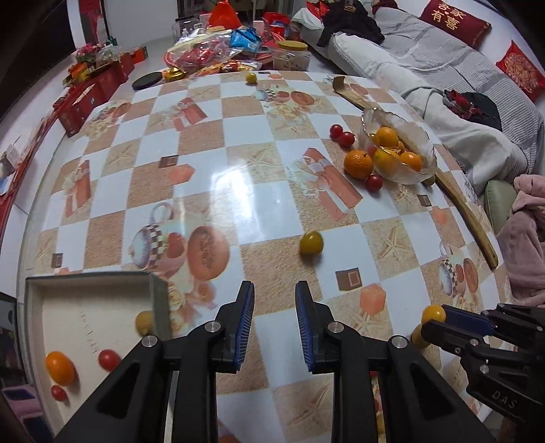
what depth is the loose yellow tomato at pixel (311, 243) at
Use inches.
7.1 in.
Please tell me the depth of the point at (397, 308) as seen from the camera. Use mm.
176 mm.
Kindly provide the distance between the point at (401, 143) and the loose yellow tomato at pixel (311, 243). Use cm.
23.0 cm.
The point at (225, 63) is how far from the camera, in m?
0.520 m.
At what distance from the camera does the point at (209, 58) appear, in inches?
20.3 in.
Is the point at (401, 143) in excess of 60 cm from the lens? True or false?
False.
